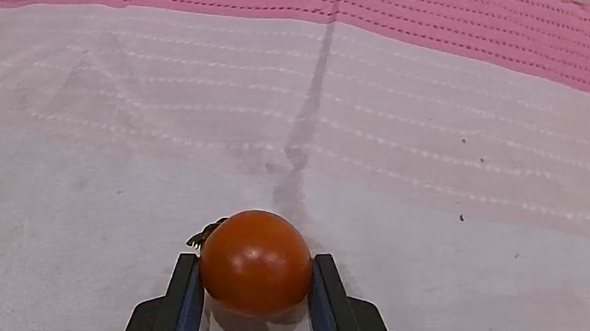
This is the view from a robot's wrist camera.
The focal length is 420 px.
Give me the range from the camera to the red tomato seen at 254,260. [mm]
107 millimetres
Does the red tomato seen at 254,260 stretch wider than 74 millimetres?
no
